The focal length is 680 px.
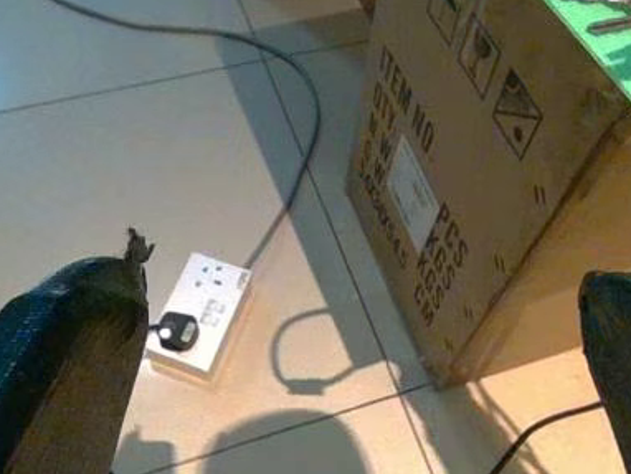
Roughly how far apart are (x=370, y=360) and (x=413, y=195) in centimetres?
20.8

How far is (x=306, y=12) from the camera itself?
103.6cm

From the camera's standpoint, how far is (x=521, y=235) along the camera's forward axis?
1.639 ft

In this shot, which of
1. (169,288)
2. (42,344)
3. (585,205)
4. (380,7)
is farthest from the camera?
(169,288)

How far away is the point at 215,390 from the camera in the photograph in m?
0.734

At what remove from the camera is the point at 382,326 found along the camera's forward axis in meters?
0.791

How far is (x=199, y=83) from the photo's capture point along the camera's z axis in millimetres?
946

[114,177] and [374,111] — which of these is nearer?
[374,111]

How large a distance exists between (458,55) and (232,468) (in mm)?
463

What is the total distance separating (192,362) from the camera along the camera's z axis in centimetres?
72.1

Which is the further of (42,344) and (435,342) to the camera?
(435,342)

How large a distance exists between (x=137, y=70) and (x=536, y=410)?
689 millimetres

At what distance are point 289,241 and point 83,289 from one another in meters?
0.756

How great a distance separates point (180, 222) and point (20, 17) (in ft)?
1.417

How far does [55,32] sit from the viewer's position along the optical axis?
971mm

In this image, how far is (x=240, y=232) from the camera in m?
0.837

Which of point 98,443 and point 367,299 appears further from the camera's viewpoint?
point 367,299

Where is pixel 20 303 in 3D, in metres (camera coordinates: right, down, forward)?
(-0.034, 0.008, 0.077)

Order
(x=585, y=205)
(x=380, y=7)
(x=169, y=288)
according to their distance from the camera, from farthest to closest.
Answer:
(x=169, y=288), (x=380, y=7), (x=585, y=205)

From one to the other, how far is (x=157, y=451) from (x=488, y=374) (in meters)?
0.370

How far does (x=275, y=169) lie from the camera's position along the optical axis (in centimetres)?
88.8

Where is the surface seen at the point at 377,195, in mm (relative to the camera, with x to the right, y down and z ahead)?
(73, -48, 781)

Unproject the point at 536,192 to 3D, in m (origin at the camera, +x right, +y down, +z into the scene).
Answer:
(0.154, -0.031, 0.466)
